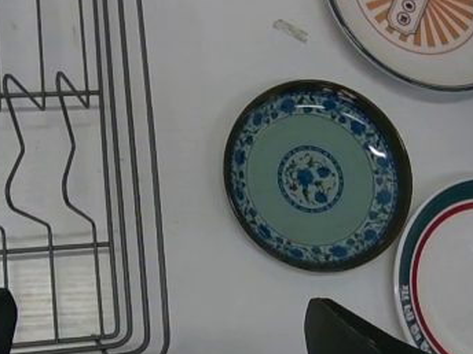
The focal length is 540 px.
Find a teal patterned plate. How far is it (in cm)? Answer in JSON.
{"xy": [318, 169], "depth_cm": 42.1}
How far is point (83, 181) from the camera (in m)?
0.39
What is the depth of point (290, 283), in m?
0.41
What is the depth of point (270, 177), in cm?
41.3
